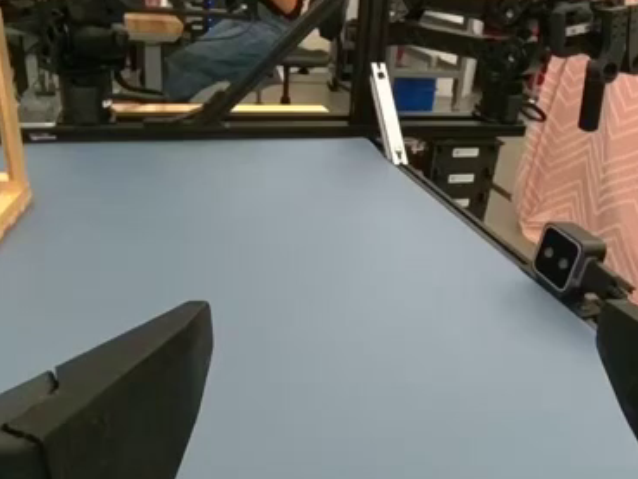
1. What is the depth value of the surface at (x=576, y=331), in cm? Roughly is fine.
39
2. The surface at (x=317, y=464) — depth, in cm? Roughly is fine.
28
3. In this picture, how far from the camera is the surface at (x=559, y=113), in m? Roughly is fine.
2.07
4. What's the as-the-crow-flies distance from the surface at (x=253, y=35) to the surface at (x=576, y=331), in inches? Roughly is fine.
77
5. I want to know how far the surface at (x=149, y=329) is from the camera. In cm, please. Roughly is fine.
9
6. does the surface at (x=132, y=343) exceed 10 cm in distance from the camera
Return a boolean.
False
